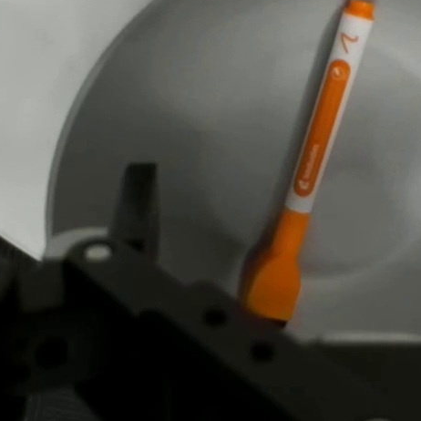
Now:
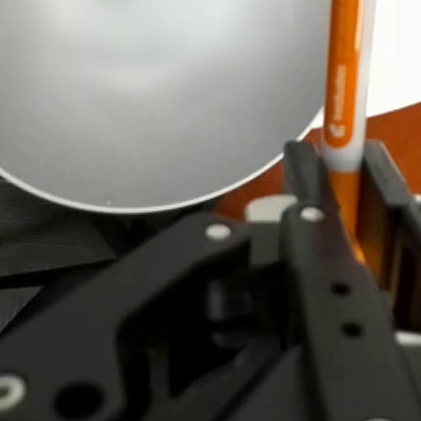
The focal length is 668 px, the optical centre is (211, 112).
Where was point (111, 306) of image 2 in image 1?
on the gripper
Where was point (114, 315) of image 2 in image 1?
on the gripper
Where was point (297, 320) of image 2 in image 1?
on the gripper
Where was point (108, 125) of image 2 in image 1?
hidden
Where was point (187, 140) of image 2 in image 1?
hidden
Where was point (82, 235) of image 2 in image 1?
out of view
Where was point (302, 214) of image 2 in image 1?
on the gripper
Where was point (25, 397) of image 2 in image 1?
on the gripper
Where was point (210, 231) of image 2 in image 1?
on the gripper
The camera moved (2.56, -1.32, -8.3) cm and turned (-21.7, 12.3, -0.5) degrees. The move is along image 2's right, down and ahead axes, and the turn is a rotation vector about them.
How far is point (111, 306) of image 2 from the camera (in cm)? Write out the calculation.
Match in image 1: it moves with the camera, so can't triangulate
Depth by eye ≈ 9.9 cm
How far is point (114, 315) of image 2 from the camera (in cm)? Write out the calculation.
Match in image 1: it moves with the camera, so can't triangulate
Depth by eye ≈ 9.8 cm
